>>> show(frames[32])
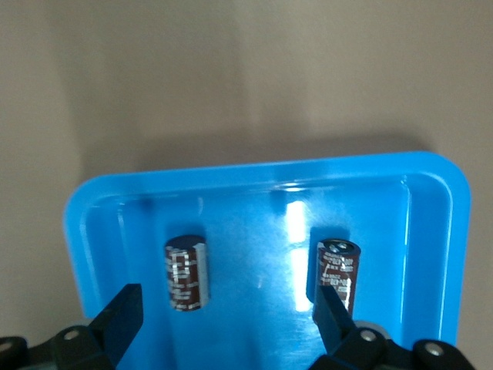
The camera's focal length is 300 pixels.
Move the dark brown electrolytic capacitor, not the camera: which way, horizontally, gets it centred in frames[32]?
left

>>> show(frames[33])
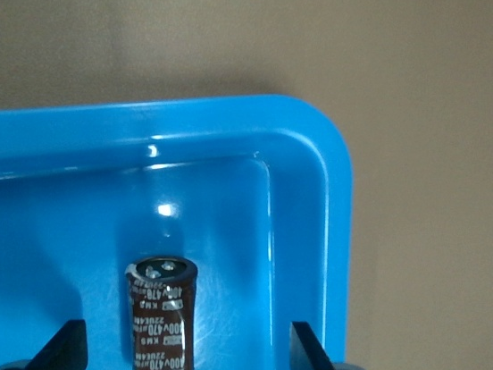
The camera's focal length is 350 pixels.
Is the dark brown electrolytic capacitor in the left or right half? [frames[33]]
left

